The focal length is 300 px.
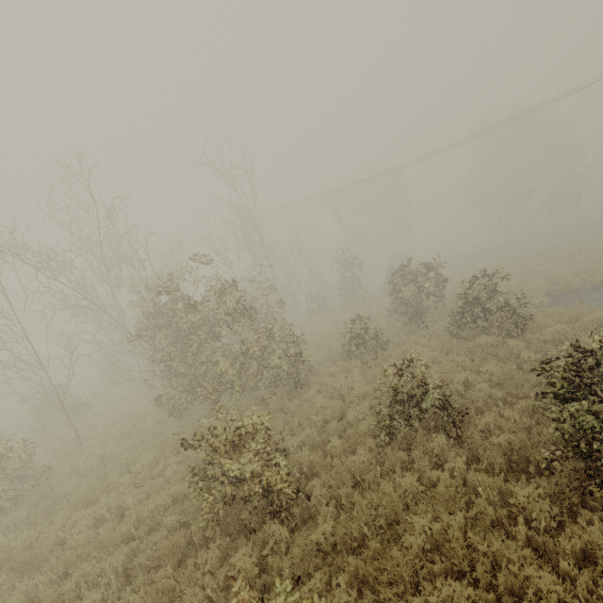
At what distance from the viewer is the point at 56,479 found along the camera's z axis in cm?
1127

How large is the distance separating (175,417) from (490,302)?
13.4 meters

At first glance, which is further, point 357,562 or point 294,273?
point 294,273

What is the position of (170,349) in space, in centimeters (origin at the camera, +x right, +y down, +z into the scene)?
(-490, 177, 1123)

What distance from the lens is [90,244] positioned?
14.9m

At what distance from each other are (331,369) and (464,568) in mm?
8822

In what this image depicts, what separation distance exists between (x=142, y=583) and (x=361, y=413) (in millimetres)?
6490

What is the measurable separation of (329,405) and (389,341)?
19.2 ft

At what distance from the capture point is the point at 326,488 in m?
6.88

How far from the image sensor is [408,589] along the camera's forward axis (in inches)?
178

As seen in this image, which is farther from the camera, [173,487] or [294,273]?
[294,273]

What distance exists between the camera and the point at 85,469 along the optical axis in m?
10.9

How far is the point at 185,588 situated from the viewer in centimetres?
550

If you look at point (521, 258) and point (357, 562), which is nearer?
point (357, 562)

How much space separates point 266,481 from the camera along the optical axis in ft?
20.1

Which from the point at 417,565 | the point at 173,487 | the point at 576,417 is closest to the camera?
the point at 417,565

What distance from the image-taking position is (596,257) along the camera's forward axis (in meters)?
17.9

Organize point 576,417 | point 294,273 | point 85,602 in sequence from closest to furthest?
point 576,417, point 85,602, point 294,273

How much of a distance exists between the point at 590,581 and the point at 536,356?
679cm

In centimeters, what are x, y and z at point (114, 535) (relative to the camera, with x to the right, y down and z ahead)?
(-432, 541, 697)
